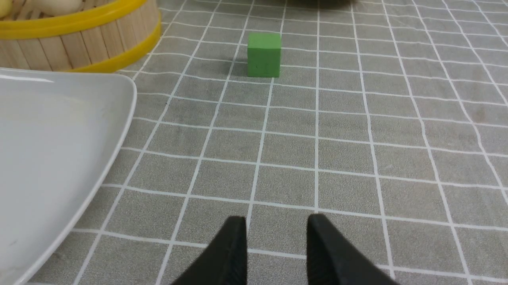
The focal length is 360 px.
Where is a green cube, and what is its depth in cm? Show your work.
Pixel: (265, 44)
Opposite edges: (263, 77), (264, 33)
Size in pixels = √((264 − 263)² + (77 − 33)²) = 44 px
True size ≈ 4.3 cm
Distance from the camera = focal length × true size ÷ size in pixels = 360 × 4.3 ÷ 44 = 35.2 cm
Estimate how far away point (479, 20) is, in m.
0.481
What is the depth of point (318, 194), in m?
0.257
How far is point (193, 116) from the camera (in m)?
0.317
